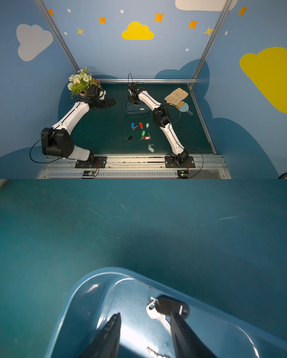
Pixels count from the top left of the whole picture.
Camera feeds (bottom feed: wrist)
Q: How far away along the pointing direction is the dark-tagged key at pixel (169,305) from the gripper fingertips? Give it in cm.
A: 4.5 centimeters
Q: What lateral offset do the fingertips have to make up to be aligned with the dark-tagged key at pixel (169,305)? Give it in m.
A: 0.033 meters right
